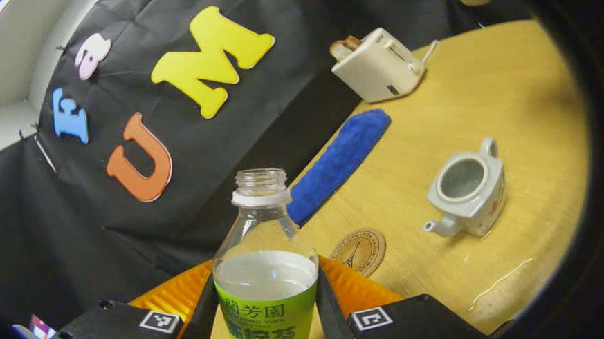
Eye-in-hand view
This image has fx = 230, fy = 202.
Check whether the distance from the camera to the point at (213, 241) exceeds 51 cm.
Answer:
Yes
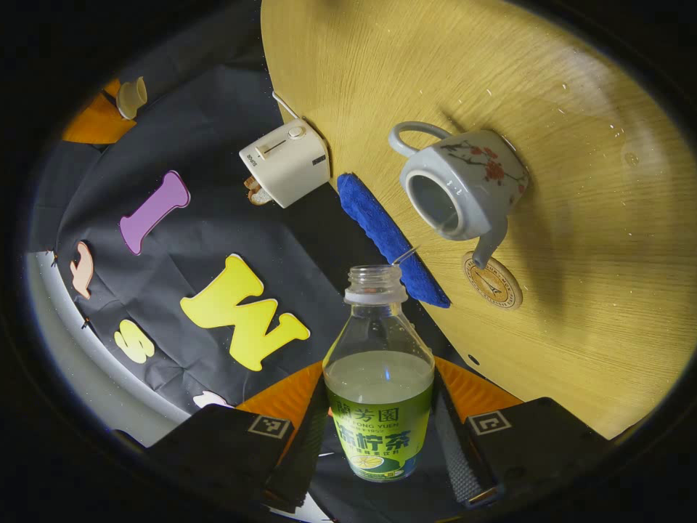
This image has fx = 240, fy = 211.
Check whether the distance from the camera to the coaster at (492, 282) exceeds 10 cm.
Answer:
Yes
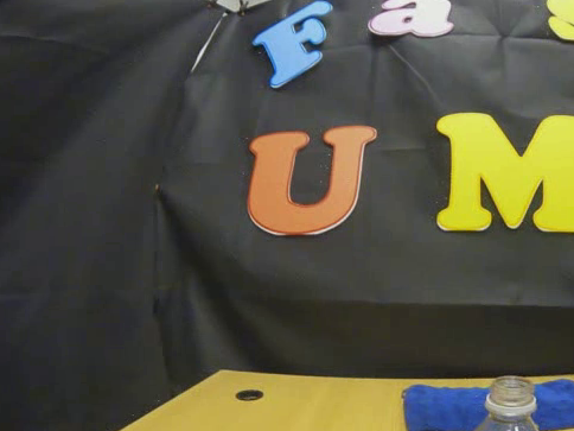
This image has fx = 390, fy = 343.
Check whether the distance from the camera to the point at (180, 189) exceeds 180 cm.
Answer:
No
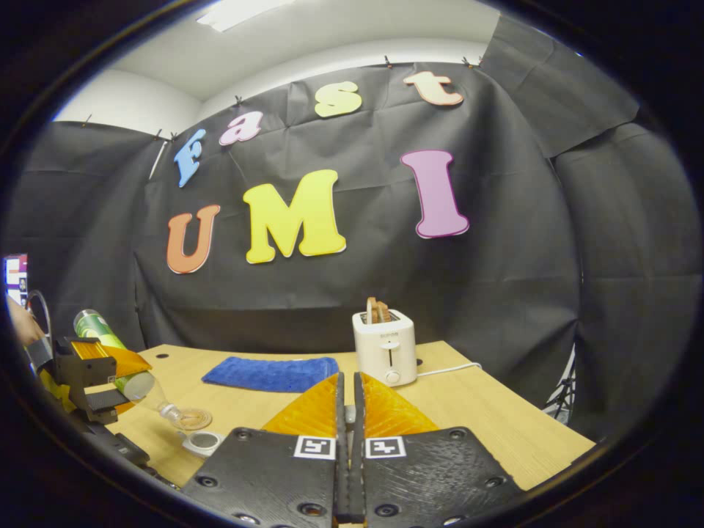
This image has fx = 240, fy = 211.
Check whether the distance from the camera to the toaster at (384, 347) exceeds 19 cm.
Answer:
Yes
